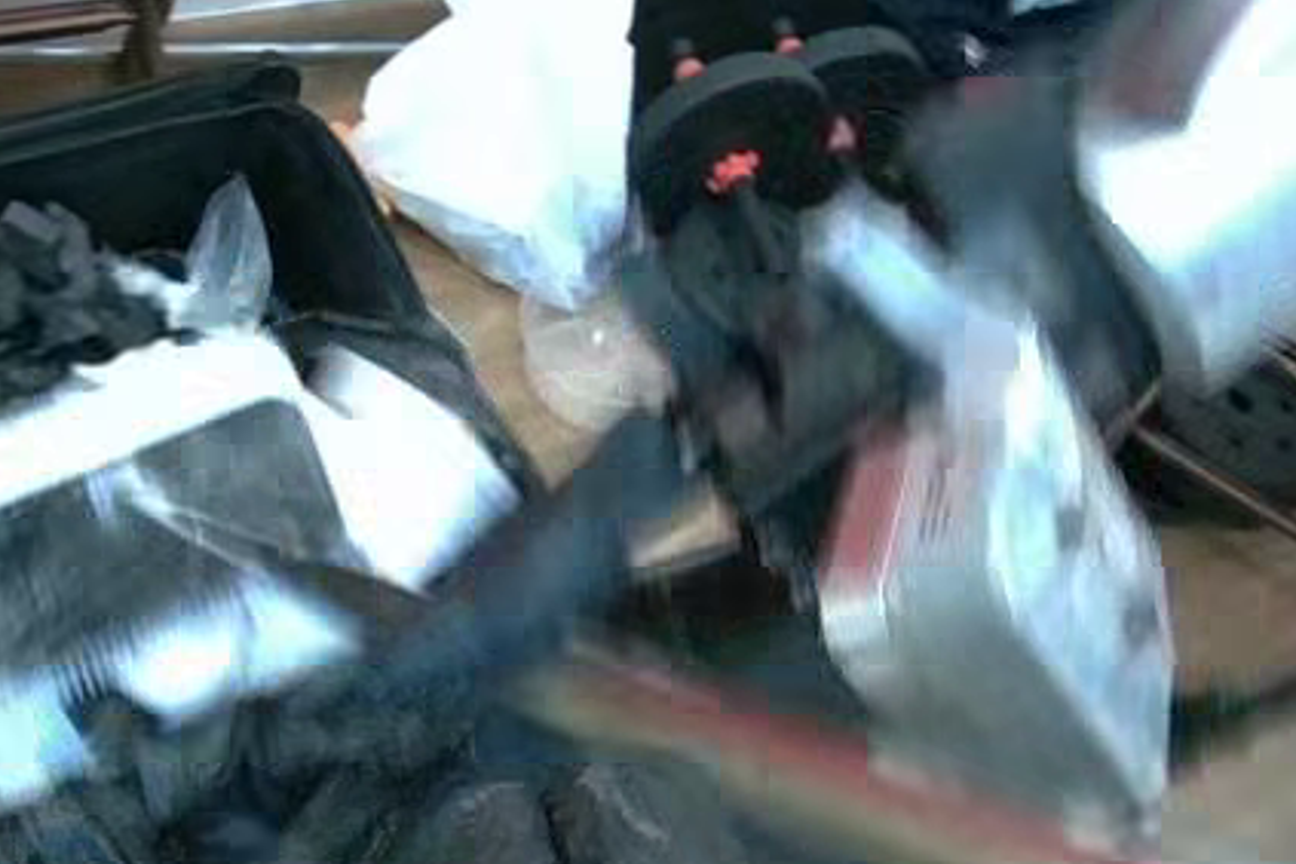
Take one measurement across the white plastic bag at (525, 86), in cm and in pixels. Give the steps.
Actual span ≈ 21.8 cm
Endpoints: (378, 72), (628, 96)
Span in the image = √((628 − 378)² + (96 − 72)²) = 251 px
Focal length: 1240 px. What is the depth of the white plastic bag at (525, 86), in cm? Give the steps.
Depth = focal length × actual span / span in the image = 1240 × 21.8 / 251 = 107.7 cm
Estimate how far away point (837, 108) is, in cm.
122.1
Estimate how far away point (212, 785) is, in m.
0.745
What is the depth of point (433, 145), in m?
1.101
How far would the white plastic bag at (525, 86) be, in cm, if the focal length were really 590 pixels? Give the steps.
Depth = focal length × actual span / span in the image = 590 × 21.8 / 251 = 51.2 cm
